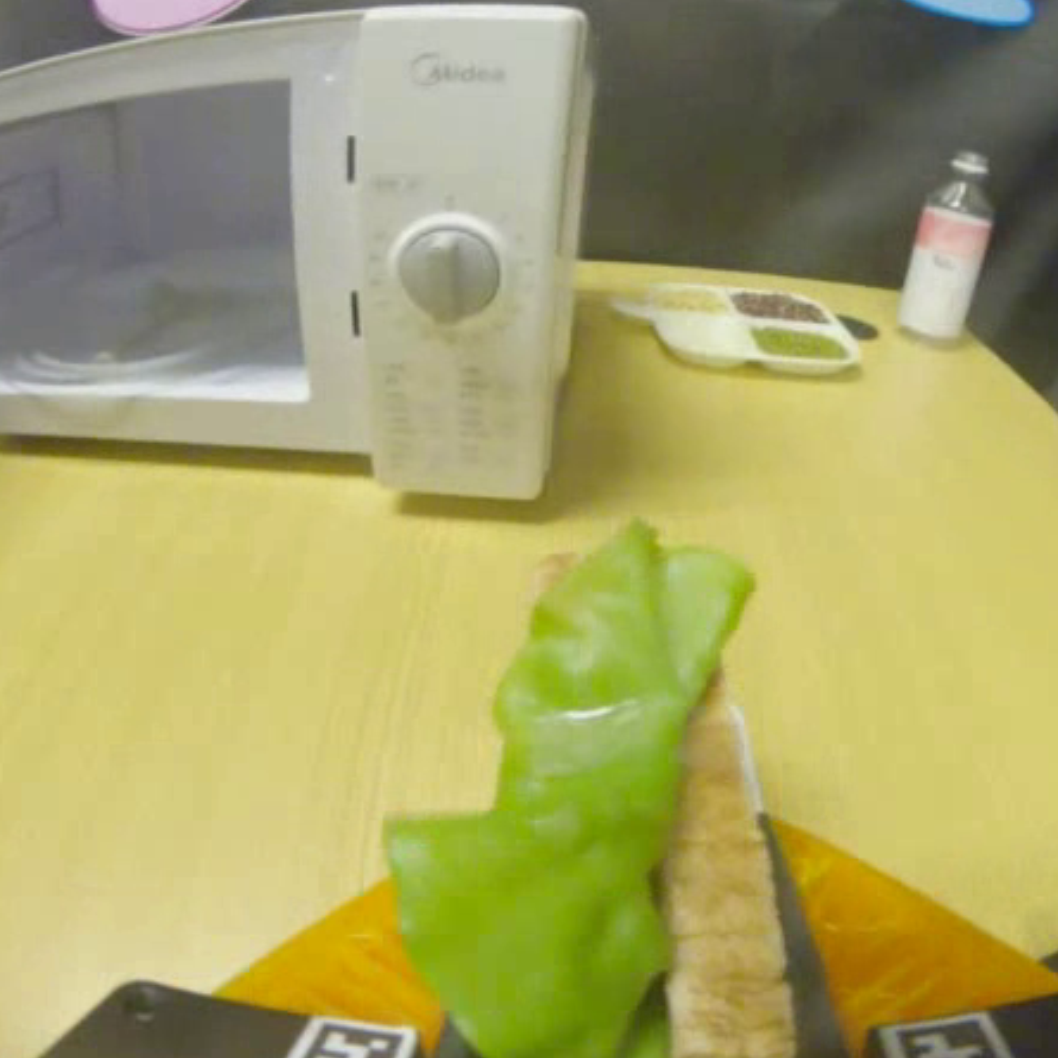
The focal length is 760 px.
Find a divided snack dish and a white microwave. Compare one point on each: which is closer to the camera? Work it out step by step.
Divided snack dish: pixel (747, 334), depth ~ 57.0 cm
White microwave: pixel (227, 260), depth ~ 33.8 cm
Comparison: 33.8 < 57.0
Closer to the camera: white microwave
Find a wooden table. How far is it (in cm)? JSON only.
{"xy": [105, 685], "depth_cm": 24.7}
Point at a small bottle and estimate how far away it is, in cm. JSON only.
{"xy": [942, 255], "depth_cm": 58.3}
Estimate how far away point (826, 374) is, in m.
0.555
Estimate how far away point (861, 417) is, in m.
0.503
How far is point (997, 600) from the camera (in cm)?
35.1
